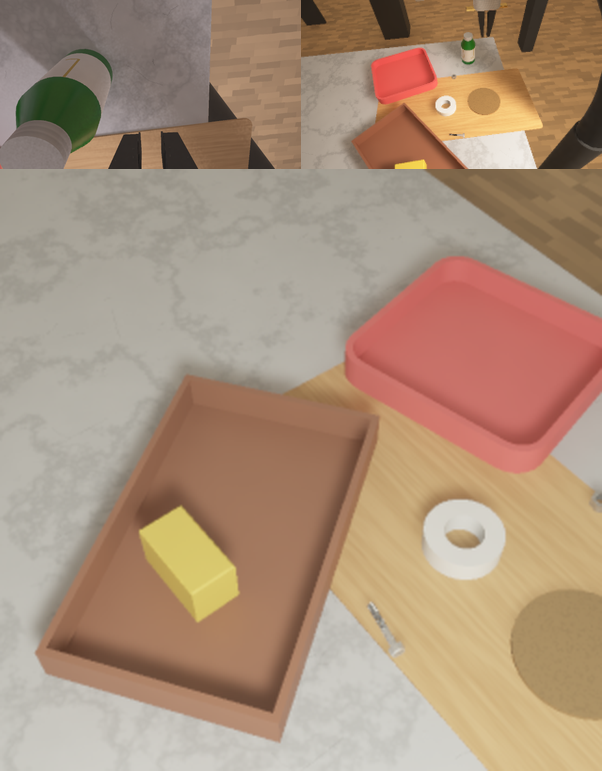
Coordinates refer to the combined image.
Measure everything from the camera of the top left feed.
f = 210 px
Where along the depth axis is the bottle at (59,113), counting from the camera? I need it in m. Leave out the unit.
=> 0.115
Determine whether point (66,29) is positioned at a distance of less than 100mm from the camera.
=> no
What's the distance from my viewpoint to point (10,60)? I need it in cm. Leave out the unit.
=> 19.9
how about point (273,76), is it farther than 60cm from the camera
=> yes
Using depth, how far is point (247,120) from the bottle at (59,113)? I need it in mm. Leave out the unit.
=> 199
